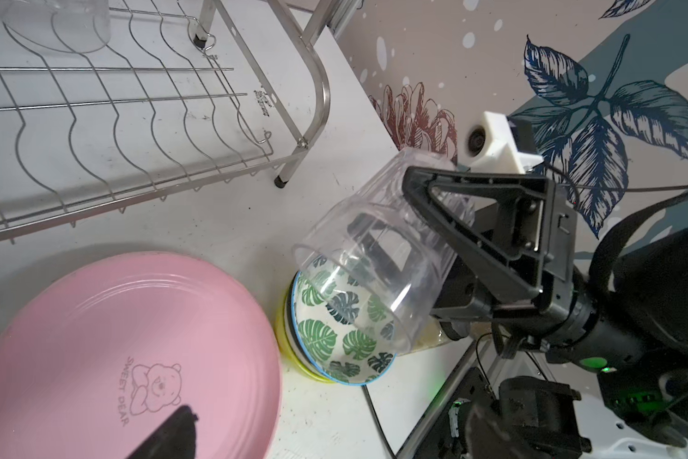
- Is the plate at column 145, row 335 over to the right of my hand?
= no
- To line up with the dish rack at column 46, row 138, should the gripper sidestep left or right?
= left
- In the photo, compared with the plate at column 145, row 335, is the dish rack at column 46, row 138 down or up?
= up
- Does a 0.17 metres forward stroke of the gripper carry the fingertips past the dish rack at column 46, row 138?
= no
